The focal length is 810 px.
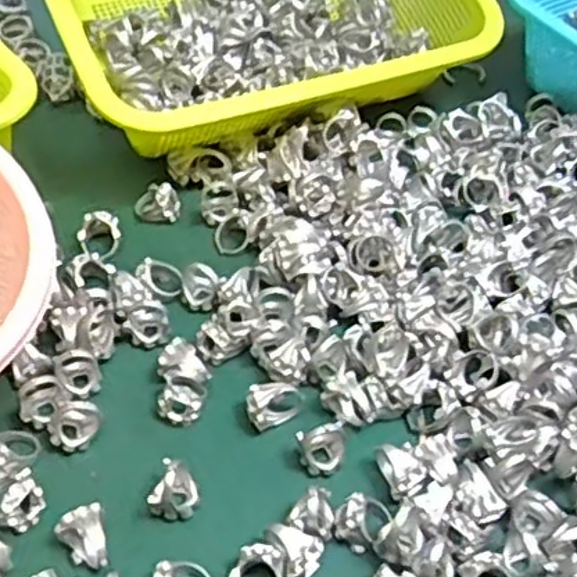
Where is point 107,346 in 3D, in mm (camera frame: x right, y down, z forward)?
(-91, 30, 414)

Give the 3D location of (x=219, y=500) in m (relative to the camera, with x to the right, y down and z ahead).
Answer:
(-0.030, 0.095, 0.361)

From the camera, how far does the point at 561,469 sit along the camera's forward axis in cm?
35.6

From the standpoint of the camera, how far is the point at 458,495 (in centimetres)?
34.8

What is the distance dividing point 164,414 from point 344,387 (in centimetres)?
8.6

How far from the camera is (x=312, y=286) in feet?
1.383

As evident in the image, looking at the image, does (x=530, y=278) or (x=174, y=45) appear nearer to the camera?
(x=530, y=278)

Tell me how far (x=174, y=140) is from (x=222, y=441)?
0.203 meters

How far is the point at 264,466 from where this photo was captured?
37.3 centimetres

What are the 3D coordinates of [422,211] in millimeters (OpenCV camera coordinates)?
(78, -44, 469)

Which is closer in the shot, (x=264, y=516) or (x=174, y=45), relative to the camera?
(x=264, y=516)

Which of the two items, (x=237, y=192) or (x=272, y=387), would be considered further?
(x=237, y=192)

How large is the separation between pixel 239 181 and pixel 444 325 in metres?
0.156

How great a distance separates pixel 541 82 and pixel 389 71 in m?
0.111

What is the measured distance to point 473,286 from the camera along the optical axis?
428 millimetres

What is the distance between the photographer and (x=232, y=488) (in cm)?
36.5

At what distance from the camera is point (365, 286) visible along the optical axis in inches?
16.76

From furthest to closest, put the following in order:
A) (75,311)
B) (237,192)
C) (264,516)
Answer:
(237,192) > (75,311) > (264,516)

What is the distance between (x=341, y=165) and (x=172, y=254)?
113 millimetres

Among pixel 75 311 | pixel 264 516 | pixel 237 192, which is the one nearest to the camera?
pixel 264 516

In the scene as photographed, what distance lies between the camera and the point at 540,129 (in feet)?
1.739

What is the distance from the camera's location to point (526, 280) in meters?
0.432

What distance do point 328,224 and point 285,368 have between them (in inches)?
4.08
